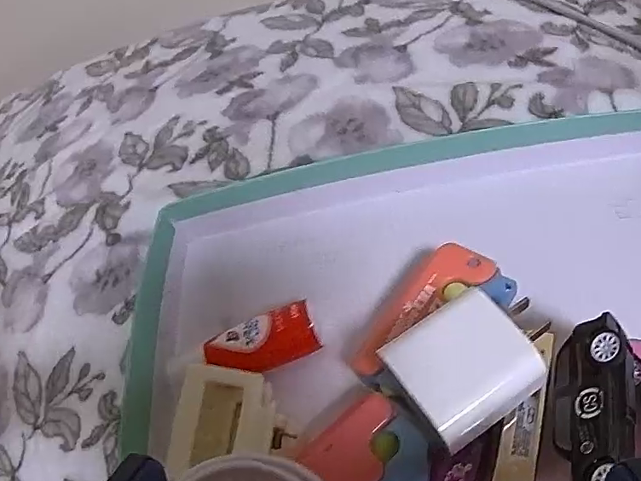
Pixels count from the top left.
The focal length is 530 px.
With columns numbered from the right edge, is the column shift that would bring the white charger cube seen at (463, 364) to the centre positive or negative? Positive.
Should a rope on the white charger cube seen at (463, 364) be pulled rightwards to centre it in the frame? No.
